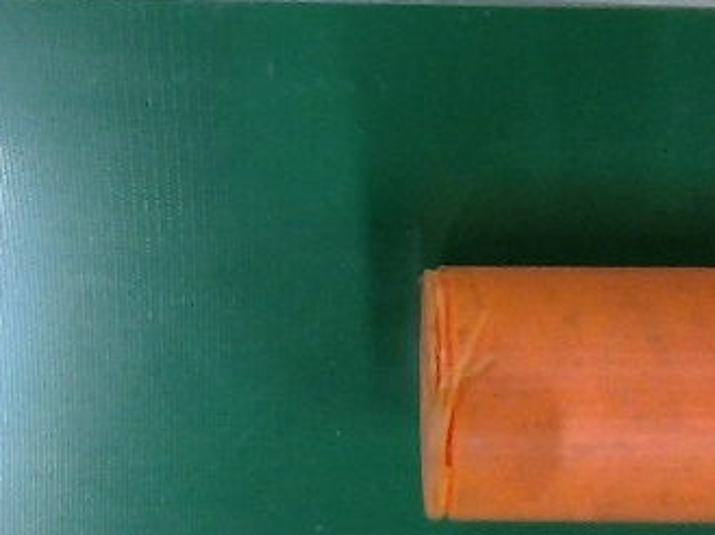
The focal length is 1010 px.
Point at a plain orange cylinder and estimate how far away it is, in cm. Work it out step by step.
Pixel: (594, 392)
Edge pixels: (671, 268), (671, 520)
Size in pixels = 520 - 268 = 252 px
Physical size ≈ 4.4 cm
Distance from the camera = focal length × physical size / size in pixels = 1010 × 4.4 / 252 = 17.6 cm
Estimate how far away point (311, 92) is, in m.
0.191
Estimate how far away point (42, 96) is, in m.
0.191
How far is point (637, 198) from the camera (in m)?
0.197
